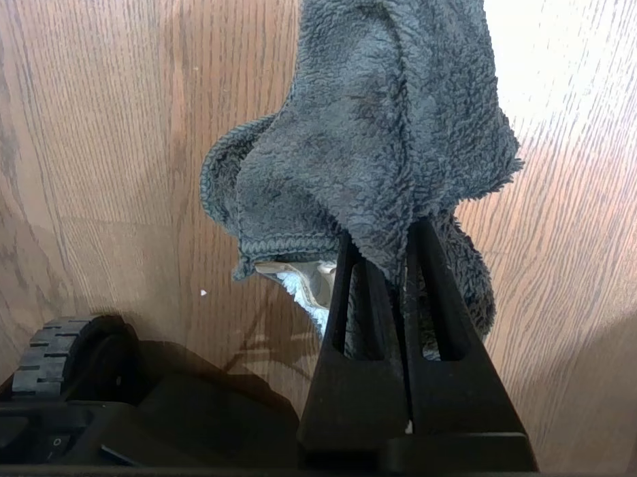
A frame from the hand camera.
**Are the camera and the floor at column 85, row 129 separated by more than 100 cm?**
No

**Taking depth into account, what's the distance between the floor at column 85, row 129 and the spot at column 528, row 81? Give it in centimetres. Round it. Digits only.**
44

**Could you figure out which of the spot at column 33, row 314 and the spot at column 265, row 53 is farther away?**
spot at column 33, row 314

**Can you see whether the spot at column 617, row 13 or the spot at column 40, row 286 is farther from the camera?**
spot at column 40, row 286

